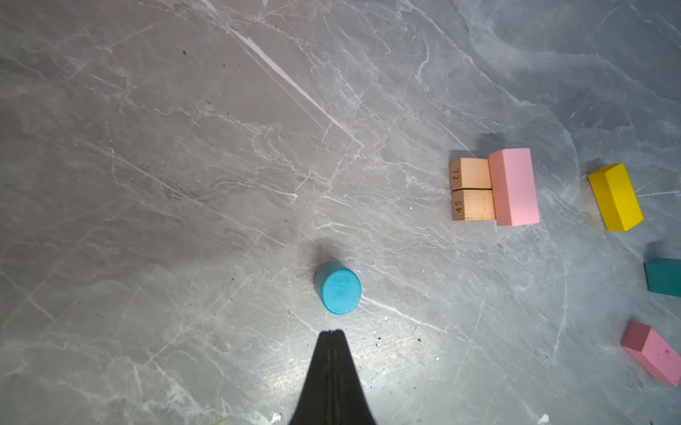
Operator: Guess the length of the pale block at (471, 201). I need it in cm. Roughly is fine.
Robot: Roughly 3 cm.
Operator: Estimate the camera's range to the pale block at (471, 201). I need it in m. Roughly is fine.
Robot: 0.20 m, roughly.
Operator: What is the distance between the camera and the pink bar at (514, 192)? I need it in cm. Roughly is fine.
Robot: Looks like 20 cm.
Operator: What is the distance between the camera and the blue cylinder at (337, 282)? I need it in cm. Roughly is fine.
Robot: Maybe 16 cm.
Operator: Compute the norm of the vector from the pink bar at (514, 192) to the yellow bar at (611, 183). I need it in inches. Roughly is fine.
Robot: Looks like 5 in.
